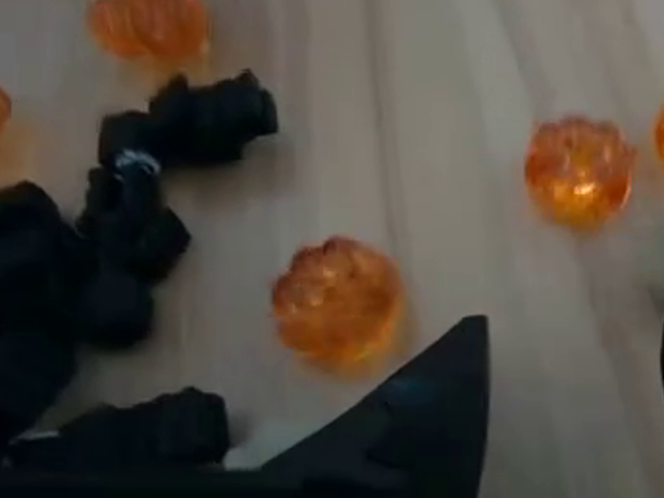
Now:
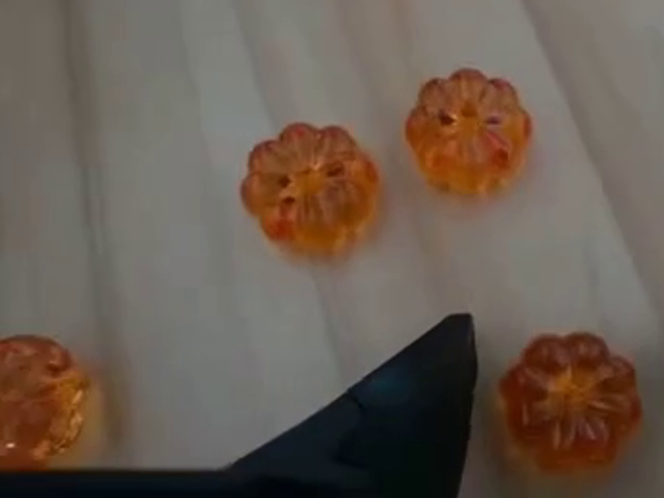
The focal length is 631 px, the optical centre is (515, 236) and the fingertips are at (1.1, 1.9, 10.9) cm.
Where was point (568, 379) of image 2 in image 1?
out of view
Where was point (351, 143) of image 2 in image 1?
[616, 134]
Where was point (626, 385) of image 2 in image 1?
out of view
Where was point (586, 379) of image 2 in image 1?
out of view
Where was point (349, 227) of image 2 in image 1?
[612, 201]
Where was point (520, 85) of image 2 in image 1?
out of view
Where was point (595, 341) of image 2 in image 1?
out of view
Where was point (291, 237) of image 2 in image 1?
[562, 205]
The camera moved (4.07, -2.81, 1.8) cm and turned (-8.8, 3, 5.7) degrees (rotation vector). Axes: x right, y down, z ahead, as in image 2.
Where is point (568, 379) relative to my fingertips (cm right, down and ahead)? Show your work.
Same point in image 1: out of view, so can't triangulate
Depth by eye: about 10.3 cm
Right of the camera = (x - centre x) * depth / focal length = (568 - 515) * 10.3 / 631 = 0.9 cm
Down from the camera = (y - centre y) * depth / focal length = (379 - 236) * 10.3 / 631 = 2.3 cm
Offset = (right, down, depth) - fingertips = (0.9, 2.3, 10.3) - (1.1, 1.9, 10.9) = (-0.2, 0.4, -0.6) cm
If I closed now, would that point be between the fingertips? yes
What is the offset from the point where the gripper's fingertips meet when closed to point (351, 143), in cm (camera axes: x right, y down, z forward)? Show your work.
Same point in image 1: (616, 134)
Lens distortion: small
Without the rotation = (616, 134) rotated by (8.8, -3, -5.7) degrees = (570, 24)
Shift in x = 570 - 351 = 219 px
Pixels from centre = 570 - 515 = 55 px
Depth = (focal length * move right - pixels from centre * move ahead) / shift = (631 * 4.07 - 55 * 1.8) / 219 = (2568.17 - 99) / 219 = 2469.17 / 219 = 11.3 cm
Right of the camera = (x - centre x) * depth / focal length = (351 - 515) * 11.3 / 631 = -2.9 cm
Down from the camera = (y - centre y) * depth / focal length = (143 - 236) * 11.3 / 631 = -1.7 cm
Offset = (right, down, depth) - fingertips = (-2.9, -1.7, 11.3) - (1.1, 1.9, 10.9) = (-4.0, -3.6, 0.4) cm
If I closed now, would that point be between the fingertips? no
